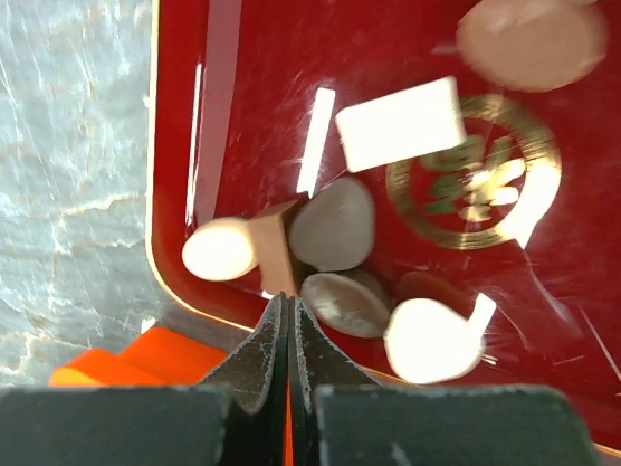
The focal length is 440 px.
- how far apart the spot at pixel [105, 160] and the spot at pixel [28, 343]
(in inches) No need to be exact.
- About 6 in, straight-line.
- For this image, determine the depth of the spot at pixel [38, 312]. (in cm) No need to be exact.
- Its depth is about 25 cm.
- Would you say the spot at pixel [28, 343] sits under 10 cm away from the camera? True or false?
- False.
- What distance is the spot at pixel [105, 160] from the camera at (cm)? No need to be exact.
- About 20 cm.
